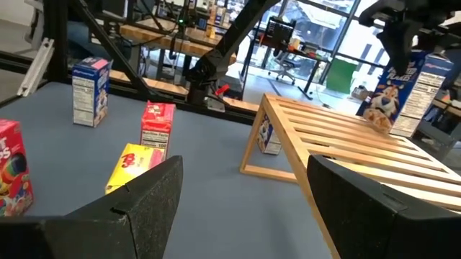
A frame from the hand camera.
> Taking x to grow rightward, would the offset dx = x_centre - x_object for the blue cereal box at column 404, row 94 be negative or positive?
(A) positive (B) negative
(B) negative
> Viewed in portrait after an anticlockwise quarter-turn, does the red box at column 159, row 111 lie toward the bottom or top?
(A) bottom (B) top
(A) bottom
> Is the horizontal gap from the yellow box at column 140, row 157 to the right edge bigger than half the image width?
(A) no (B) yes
(B) yes
